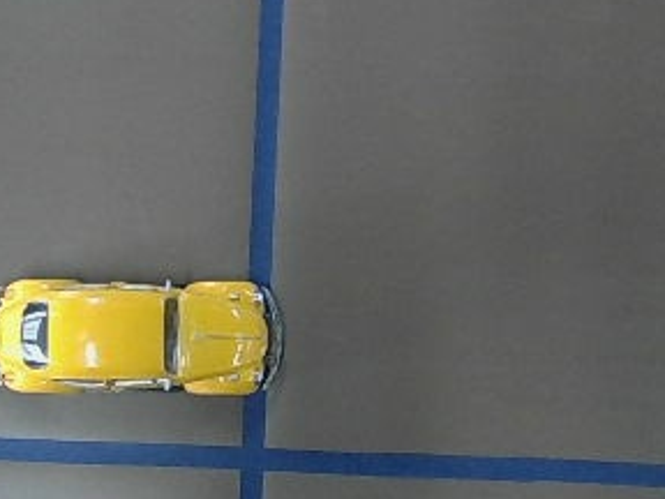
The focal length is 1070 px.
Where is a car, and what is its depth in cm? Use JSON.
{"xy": [51, 333], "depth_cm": 42.7}
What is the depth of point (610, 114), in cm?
46.8
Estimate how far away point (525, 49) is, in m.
0.467
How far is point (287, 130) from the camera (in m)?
0.467
